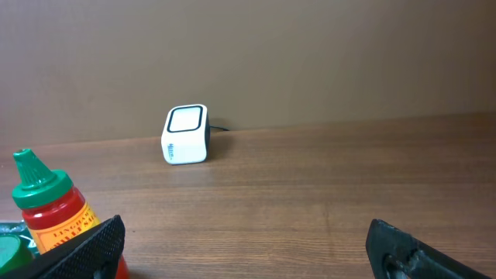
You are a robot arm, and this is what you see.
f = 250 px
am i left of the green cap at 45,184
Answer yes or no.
No
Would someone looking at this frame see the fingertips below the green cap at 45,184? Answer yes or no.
Yes.
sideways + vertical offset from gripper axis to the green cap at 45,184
It's 6.5 in left and 1.9 in down in the gripper's frame.
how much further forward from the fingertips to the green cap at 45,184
Something like 3.8 in.
